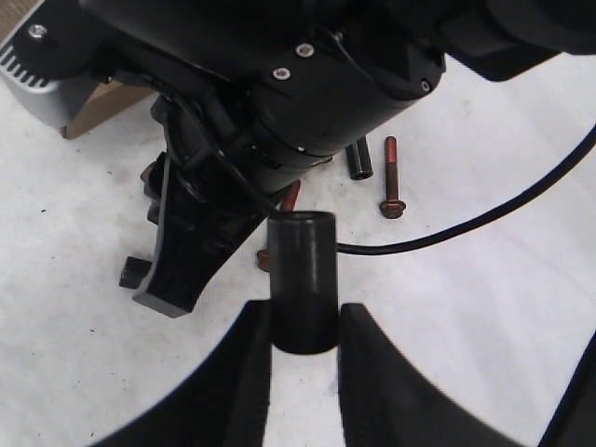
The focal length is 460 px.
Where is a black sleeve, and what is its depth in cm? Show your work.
Pixel: (304, 270)
Edge pixels: (300, 211), (306, 354)
Size in pixels = sqrt((306 - 300)**2 + (354 - 211)**2) = 143 px
True size ~ 3.5 cm
Depth = focal length * true size / size in pixels = 460 * 3.5 / 143 = 11.3 cm
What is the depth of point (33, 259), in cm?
25.7
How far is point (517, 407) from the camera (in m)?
0.353
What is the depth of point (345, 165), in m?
0.365
